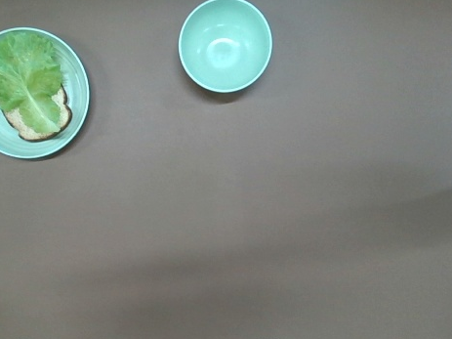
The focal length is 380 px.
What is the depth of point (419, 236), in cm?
61.9
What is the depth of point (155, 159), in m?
0.615
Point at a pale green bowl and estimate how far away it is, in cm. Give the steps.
Pixel: (225, 38)
Endpoints: (179, 44), (271, 44)
Span in pixels = 271 - 179 = 92 px
Real span ≈ 13.5 cm
Depth = focal length · real span / span in pixels = 380 · 13.5 / 92 = 55.8 cm
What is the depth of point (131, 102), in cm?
60.7
